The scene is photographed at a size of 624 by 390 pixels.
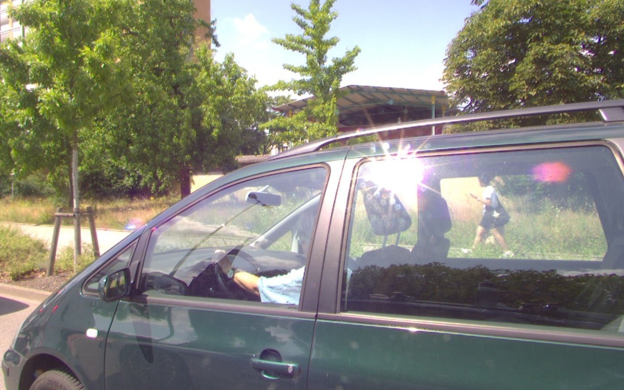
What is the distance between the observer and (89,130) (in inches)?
335

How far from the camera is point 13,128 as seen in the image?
17.5 metres

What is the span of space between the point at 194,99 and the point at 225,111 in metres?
1.83

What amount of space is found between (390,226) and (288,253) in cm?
182

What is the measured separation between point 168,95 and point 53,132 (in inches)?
89.0

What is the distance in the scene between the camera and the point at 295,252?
3.37m

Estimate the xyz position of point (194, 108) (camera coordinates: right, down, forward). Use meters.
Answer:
(-5.45, -3.85, 20.99)

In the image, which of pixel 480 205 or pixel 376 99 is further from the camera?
pixel 376 99

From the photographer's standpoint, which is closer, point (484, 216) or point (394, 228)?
point (484, 216)

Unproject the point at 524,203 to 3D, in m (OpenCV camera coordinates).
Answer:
(0.66, 0.03, 1.51)

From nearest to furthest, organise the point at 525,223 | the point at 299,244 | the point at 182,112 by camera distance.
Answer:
the point at 525,223 < the point at 299,244 < the point at 182,112

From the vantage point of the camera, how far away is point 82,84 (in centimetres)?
724

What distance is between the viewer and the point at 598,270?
2559 millimetres

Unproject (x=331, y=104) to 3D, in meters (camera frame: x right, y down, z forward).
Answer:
(0.66, -3.05, 16.17)

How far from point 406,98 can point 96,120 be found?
4012 centimetres

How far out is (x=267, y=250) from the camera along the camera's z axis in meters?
3.37

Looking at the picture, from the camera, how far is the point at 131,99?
8228 mm

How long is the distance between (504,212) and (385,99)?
48.4m

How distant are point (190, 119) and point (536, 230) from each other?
1813 cm

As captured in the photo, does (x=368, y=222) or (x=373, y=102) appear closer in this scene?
(x=368, y=222)

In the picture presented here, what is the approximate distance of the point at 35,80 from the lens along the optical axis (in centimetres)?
699

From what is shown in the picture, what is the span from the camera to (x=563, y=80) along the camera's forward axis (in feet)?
41.3

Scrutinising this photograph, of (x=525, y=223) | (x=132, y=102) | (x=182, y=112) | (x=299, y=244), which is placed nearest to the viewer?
(x=525, y=223)
